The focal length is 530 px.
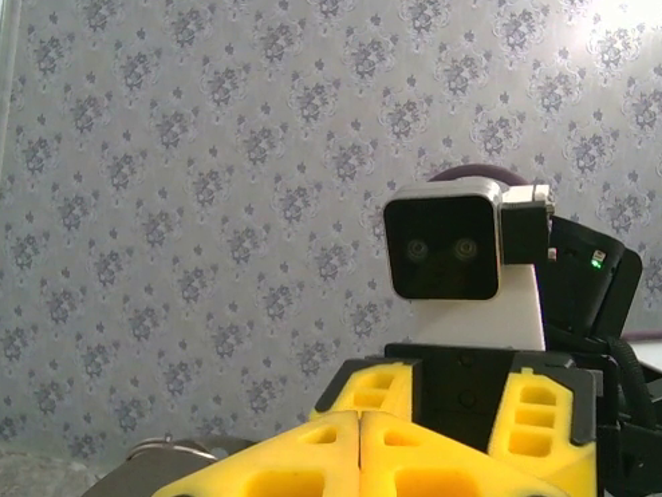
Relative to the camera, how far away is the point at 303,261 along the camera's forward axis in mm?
684

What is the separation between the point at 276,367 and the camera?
2.293 feet

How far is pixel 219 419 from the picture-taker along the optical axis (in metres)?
0.713

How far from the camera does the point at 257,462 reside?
0.238 ft

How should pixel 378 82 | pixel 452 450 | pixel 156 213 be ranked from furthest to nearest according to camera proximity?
pixel 156 213
pixel 378 82
pixel 452 450

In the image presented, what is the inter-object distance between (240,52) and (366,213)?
0.258 metres

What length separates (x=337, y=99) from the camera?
66.0 centimetres

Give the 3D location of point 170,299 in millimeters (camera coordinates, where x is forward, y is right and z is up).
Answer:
(706, -212, -68)

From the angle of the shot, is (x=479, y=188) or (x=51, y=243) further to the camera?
(x=51, y=243)

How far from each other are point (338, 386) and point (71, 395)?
2.234 ft

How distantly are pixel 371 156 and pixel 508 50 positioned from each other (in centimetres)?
21.1

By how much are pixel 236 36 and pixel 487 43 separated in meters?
0.313

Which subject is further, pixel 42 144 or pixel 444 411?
pixel 42 144

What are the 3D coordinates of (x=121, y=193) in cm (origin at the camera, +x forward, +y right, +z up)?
(69.9, -27.5, 7.2)

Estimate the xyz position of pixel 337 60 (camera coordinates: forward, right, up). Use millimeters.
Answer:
(656, 8, 234)

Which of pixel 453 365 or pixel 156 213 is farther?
pixel 156 213

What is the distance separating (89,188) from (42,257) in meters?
0.116

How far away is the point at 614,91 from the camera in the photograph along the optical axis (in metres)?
0.628

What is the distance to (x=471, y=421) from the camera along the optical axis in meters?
0.188

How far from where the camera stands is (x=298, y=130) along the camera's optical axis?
0.669 metres

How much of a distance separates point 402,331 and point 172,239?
324 millimetres

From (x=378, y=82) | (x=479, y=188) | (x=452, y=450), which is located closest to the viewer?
(x=452, y=450)

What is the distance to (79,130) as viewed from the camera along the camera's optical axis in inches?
27.38
